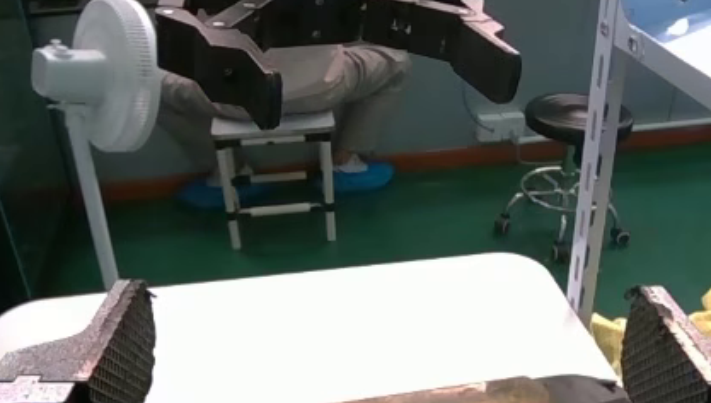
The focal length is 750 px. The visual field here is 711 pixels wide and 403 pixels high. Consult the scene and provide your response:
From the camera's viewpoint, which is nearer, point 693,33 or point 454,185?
point 693,33

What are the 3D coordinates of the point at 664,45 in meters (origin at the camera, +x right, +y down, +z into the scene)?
(0.226, -0.114, 0.558)

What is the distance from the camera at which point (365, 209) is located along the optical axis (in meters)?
2.59

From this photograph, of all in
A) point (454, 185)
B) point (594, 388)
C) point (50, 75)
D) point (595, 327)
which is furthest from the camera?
point (454, 185)

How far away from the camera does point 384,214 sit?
2555mm

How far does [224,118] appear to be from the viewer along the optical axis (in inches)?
88.52

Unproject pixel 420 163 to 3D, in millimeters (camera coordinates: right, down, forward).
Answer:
(241, -140, 2826)

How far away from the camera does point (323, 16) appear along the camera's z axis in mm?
346

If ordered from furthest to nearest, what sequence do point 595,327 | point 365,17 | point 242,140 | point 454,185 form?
point 454,185
point 242,140
point 595,327
point 365,17

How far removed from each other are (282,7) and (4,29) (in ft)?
6.56

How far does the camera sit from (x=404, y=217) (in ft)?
8.32

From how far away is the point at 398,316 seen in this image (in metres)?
0.74

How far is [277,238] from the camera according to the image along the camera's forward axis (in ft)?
7.96

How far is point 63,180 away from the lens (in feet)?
8.27

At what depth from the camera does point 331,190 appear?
2412 millimetres

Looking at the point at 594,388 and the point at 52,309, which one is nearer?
the point at 594,388

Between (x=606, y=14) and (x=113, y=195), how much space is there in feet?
7.52

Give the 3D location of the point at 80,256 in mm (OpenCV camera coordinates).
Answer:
(-873, 178, 2345)

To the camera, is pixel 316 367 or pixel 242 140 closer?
pixel 316 367

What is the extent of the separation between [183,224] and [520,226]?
112.6 cm

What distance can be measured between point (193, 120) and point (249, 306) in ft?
5.62

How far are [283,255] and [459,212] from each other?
0.64 m

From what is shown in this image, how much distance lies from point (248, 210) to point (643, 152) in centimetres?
156.2
